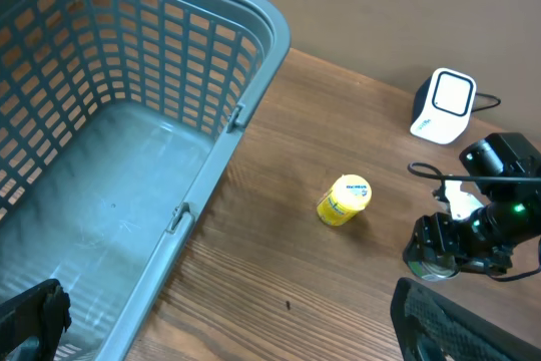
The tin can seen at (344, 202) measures 52 mm across.
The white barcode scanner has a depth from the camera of 628 mm.
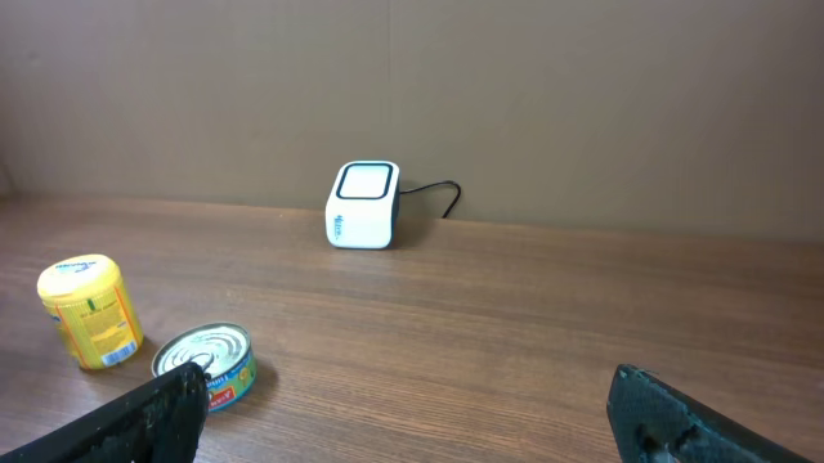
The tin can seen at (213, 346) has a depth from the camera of 340 mm.
